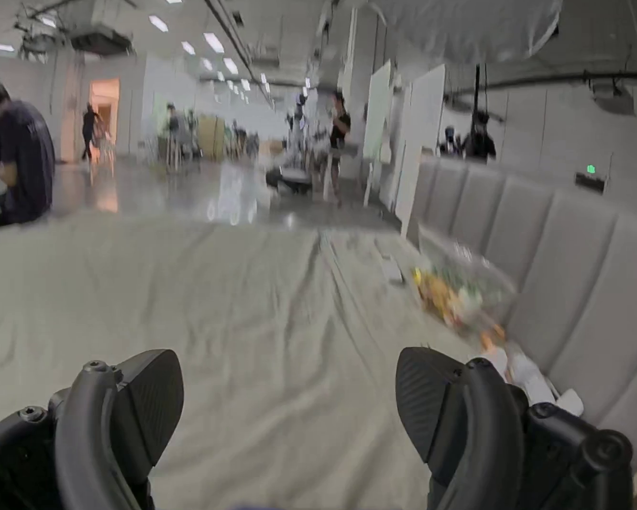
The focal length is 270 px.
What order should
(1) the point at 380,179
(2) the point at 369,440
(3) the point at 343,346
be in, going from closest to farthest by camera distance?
1. (2) the point at 369,440
2. (3) the point at 343,346
3. (1) the point at 380,179

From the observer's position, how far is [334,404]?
0.35 meters

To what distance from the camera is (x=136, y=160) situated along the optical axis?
530.9cm

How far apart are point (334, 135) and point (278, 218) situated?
6.645 ft

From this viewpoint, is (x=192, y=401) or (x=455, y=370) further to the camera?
(x=192, y=401)

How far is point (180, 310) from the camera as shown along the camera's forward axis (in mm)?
463

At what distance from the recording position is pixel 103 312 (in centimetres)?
39.3

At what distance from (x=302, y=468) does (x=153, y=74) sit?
788.2cm

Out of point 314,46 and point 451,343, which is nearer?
point 451,343

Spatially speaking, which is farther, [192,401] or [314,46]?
[314,46]

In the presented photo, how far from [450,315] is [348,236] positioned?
0.55 meters

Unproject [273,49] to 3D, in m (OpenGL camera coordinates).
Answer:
(-1.076, 5.438, -5.775)

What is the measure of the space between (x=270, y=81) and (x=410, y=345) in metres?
7.49

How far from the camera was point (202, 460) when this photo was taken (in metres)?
0.23

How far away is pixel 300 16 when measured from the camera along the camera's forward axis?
201.06 inches

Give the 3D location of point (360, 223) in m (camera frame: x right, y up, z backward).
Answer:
(0.493, 0.363, -3.111)

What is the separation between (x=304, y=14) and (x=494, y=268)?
7.65m

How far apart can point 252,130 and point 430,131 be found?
17.116 feet

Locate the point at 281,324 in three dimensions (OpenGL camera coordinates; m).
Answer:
(-0.066, -0.130, -0.492)

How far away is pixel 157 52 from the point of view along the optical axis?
4876 millimetres

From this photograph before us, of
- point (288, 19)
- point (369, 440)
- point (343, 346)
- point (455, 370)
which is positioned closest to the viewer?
point (455, 370)

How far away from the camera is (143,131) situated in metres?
5.24

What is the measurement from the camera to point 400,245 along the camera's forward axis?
0.99m
